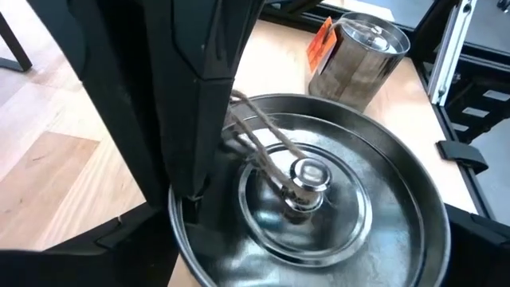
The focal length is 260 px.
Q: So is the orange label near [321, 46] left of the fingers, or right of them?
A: right
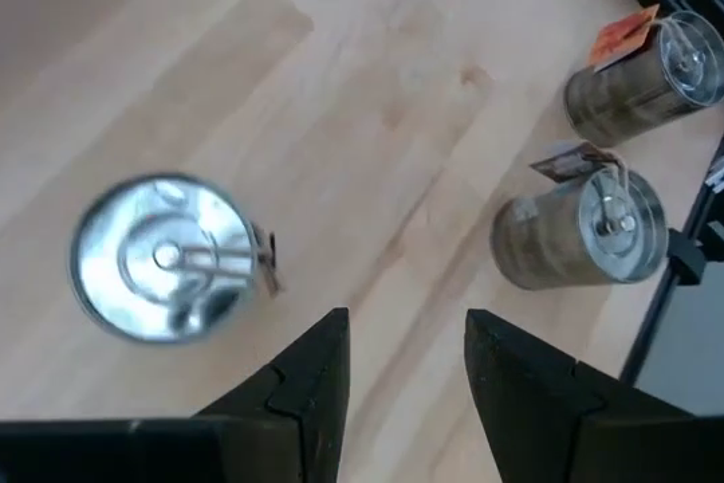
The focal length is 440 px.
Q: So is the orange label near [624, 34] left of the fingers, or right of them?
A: right
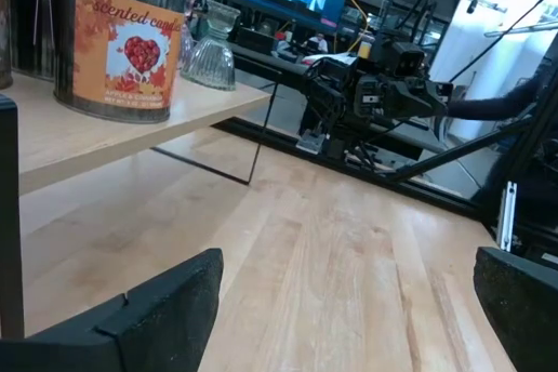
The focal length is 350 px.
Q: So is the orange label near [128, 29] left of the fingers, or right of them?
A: left
